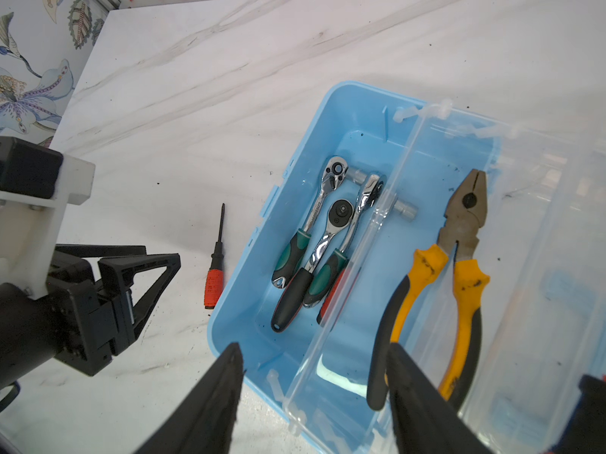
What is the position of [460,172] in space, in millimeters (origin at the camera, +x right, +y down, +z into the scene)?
(163, -53, 255)

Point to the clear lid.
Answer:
[588,235]

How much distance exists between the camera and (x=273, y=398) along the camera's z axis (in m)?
0.203

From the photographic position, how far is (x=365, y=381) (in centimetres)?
24.9

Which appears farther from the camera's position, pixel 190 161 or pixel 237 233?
pixel 190 161

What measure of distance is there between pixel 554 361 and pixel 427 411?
0.234 meters

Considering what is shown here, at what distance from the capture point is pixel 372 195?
0.848 ft

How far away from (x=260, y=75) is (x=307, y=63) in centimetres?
7.4

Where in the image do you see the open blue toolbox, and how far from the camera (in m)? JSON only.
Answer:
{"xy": [241, 275], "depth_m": 0.238}

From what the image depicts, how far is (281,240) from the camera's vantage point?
0.274 m

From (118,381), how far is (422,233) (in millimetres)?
409

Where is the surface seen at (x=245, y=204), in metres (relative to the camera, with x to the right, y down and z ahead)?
(-0.074, -0.029, 0.333)

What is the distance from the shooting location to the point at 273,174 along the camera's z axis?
328 mm

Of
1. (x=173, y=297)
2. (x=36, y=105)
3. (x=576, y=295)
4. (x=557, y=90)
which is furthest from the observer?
(x=36, y=105)

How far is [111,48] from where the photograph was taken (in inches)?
20.01

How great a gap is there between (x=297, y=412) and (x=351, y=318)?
0.344 feet

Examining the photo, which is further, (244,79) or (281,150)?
(244,79)

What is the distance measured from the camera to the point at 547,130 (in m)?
0.238

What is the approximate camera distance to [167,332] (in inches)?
13.10
